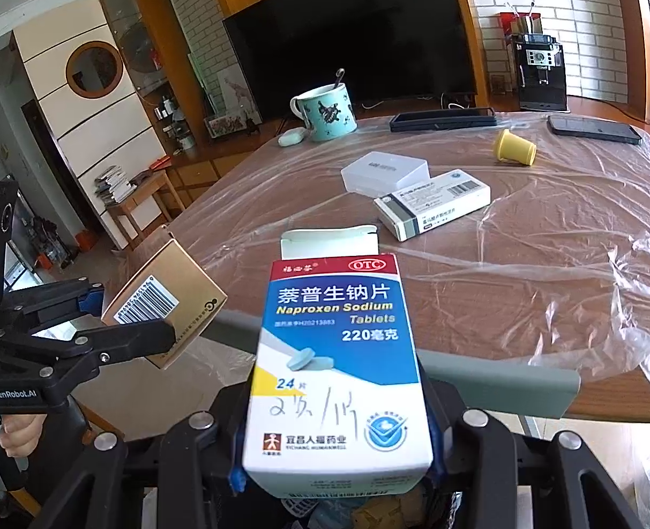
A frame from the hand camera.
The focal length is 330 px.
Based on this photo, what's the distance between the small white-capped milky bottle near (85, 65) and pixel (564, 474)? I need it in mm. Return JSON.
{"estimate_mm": null}
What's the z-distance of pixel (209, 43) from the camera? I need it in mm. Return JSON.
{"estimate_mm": 1978}
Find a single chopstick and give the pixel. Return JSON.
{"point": null}
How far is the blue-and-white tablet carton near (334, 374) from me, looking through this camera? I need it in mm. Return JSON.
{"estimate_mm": 83}
